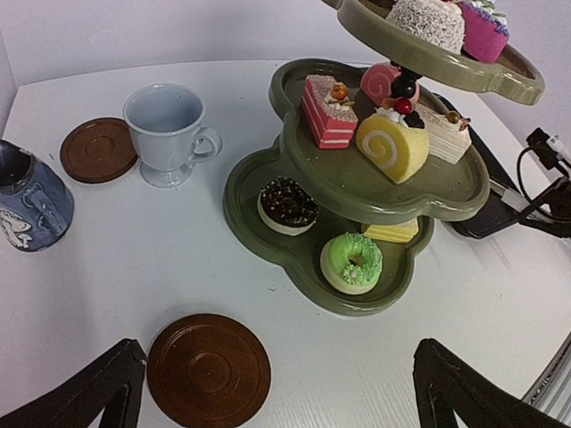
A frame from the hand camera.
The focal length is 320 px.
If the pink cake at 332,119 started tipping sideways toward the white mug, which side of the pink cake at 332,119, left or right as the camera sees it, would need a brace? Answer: Left.
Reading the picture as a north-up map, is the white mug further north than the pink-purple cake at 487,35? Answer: No.
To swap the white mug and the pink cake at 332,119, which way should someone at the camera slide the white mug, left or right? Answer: Right.
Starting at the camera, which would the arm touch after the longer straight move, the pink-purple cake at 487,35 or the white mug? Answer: The white mug.
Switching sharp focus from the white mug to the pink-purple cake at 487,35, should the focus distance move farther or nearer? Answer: Nearer.
